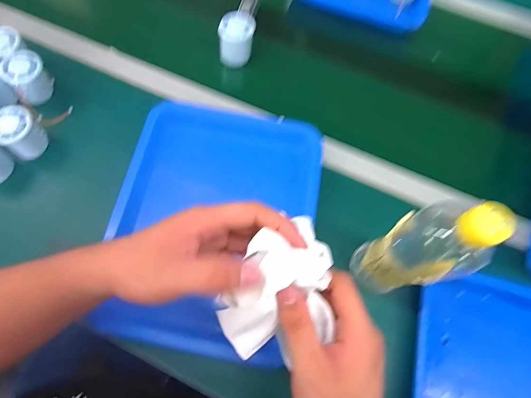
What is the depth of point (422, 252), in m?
0.314
